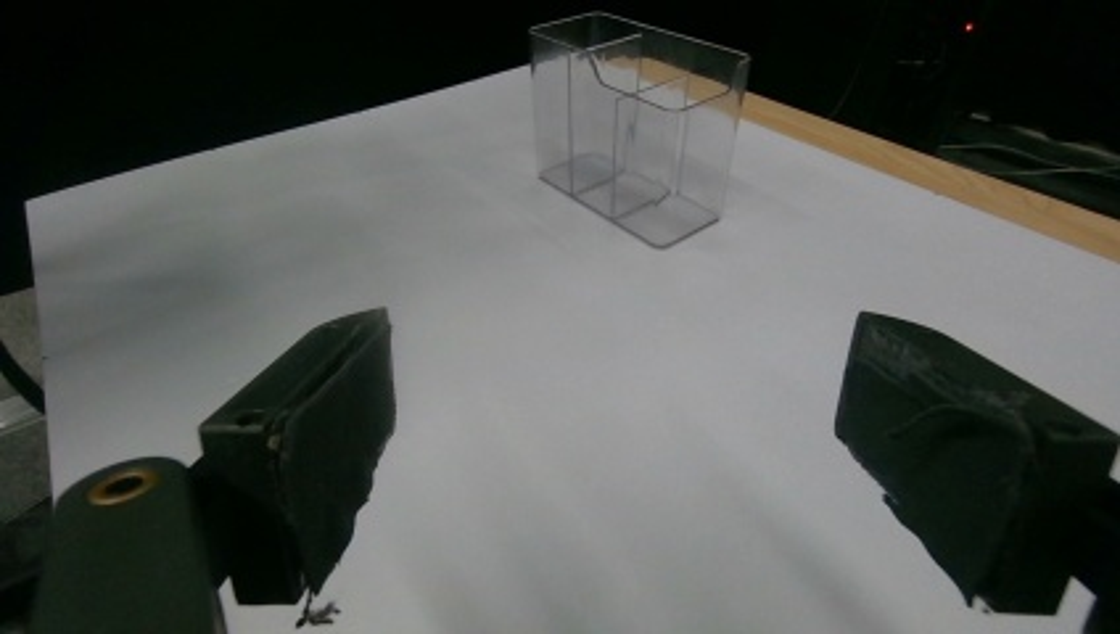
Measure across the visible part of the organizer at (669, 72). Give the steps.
Actual span ~ 13.4 cm
Edges: (533, 113), (734, 148)
Span in the image = sqrt((734 - 533)**2 + (148 - 113)**2) = 204 px
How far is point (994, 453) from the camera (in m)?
0.067
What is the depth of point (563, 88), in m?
0.349
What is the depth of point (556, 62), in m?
0.344
